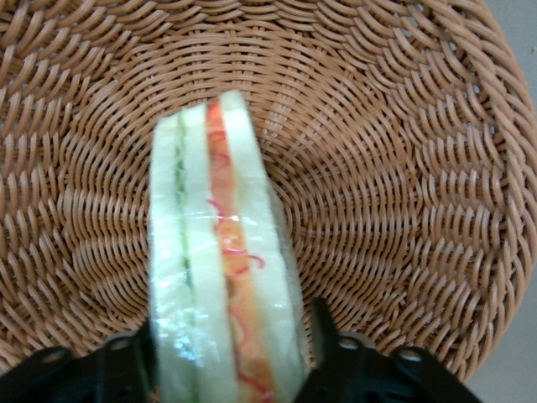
Check the distance from my fingertips to the sandwich at <222, 276>. Give it in metres.
=> around 0.046 m
